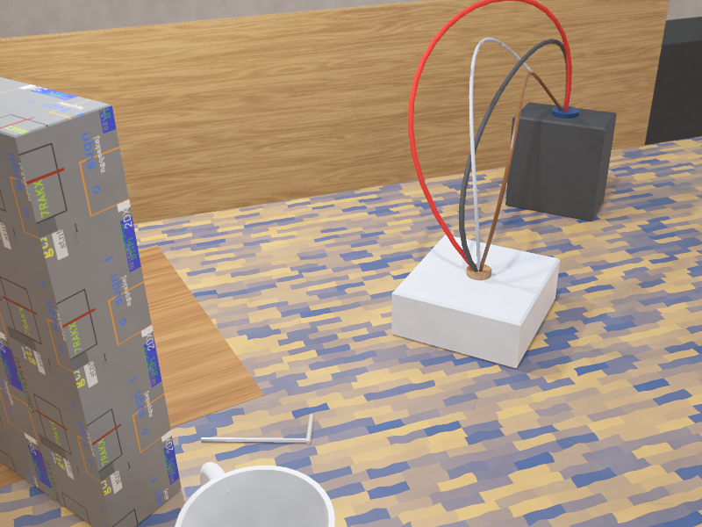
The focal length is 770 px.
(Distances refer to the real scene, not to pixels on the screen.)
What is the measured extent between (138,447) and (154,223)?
0.452 metres

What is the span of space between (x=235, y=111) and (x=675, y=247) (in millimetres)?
632

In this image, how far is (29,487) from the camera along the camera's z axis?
20.91 inches

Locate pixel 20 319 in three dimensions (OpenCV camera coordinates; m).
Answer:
(-0.186, 0.031, 0.433)

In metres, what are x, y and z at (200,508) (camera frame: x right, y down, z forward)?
(-0.083, 0.135, 0.425)

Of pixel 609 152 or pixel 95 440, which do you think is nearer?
pixel 95 440

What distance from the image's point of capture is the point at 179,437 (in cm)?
57.2

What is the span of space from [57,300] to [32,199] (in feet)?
0.188

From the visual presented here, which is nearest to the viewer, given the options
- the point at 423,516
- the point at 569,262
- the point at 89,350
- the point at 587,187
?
the point at 89,350

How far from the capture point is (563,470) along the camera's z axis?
533mm

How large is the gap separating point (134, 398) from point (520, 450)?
27.3 cm

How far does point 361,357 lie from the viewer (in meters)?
0.654

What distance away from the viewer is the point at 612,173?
98.6 centimetres

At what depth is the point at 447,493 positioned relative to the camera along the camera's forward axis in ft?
1.698

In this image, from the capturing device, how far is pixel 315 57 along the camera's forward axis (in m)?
1.121

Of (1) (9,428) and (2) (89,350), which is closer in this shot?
(2) (89,350)

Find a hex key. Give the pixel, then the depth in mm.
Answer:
(264, 440), 563 mm

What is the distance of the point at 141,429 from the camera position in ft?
1.567
